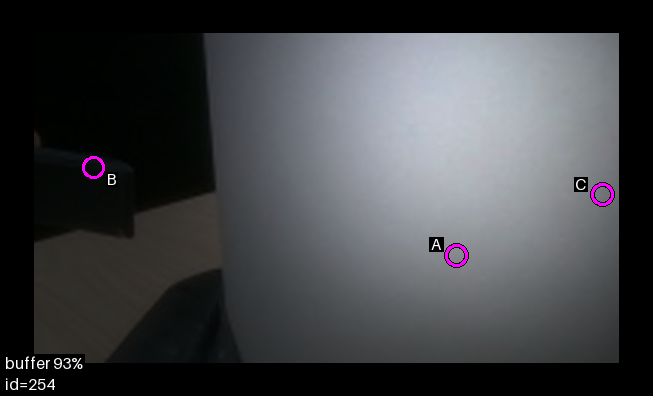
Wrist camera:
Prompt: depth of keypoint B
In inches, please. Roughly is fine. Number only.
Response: 8

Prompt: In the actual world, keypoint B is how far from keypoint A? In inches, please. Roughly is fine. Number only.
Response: 7

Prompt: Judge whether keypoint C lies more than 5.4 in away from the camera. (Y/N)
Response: N

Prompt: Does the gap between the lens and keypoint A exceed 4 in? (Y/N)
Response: N

